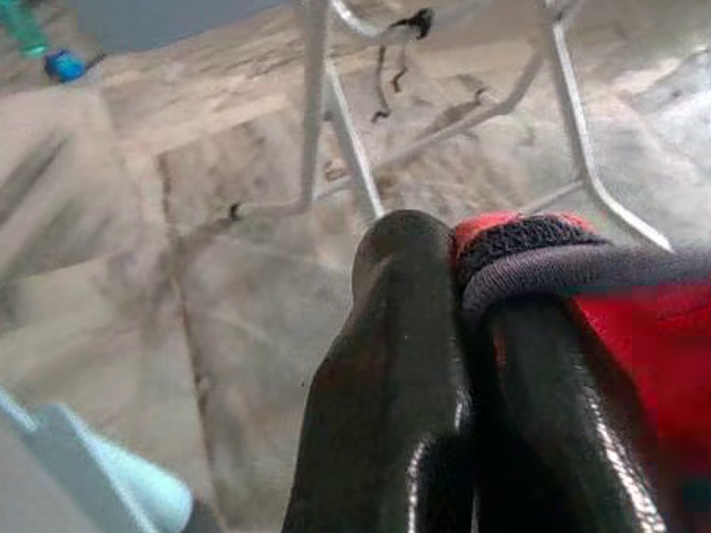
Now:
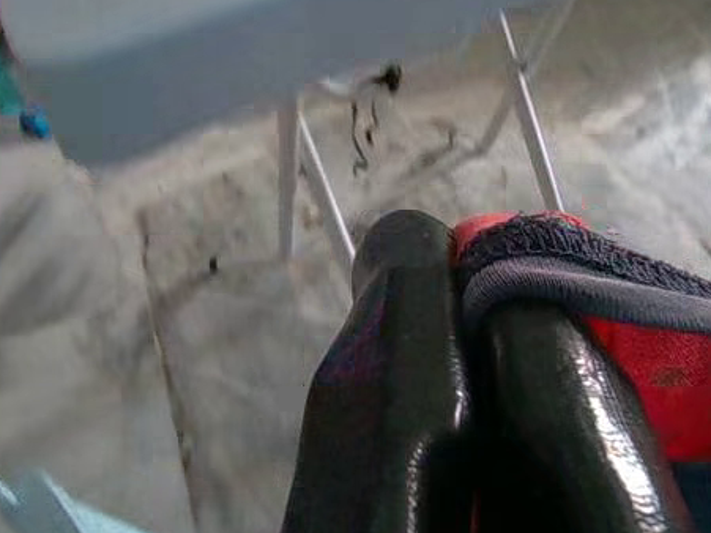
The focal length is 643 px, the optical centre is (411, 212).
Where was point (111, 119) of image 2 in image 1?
[130, 1]
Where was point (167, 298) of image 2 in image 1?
[187, 243]
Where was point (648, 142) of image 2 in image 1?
[682, 105]
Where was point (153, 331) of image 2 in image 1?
[172, 276]
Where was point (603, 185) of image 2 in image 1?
[633, 147]
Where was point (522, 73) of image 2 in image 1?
[557, 23]
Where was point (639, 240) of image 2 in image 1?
[667, 204]
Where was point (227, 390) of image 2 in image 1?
[245, 335]
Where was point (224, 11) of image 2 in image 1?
out of view
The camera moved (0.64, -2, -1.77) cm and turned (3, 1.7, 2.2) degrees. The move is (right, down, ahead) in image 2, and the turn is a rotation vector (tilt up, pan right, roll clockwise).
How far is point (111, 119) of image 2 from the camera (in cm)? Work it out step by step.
In image 1: (130, 1)
Lens distortion: small
Corrected for the turn = (130, 1) rotated by (-3, -1.7, -2.2) degrees = (104, 46)
Parallax in y = 46 - 119 = -73 px
Pixels from centre = 46 - 212 = -166 px
Depth = (focal length * move down - pixels from centre * move ahead) / parallax = (643 * (-2) - (-166) * (-1.77)) / (-73) = (-1286 - 293.82) / (-73) = -1579.82 / (-73) = 21.6 cm
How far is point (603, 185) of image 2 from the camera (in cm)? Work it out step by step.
In image 1: (633, 147)
Lens distortion: small
Corrected for the turn = (633, 147) rotated by (-3, -1.7, -2.2) degrees = (609, 173)
Parallax in y = 173 - 185 = -12 px
Pixels from centre = 173 - 212 = -39 px
Depth = (focal length * move down - pixels from centre * move ahead) / parallax = (643 * (-2) - (-39) * (-1.77)) / (-12) = (-1286 - 69.03) / (-12) = -1355.03 / (-12) = 112.9 cm
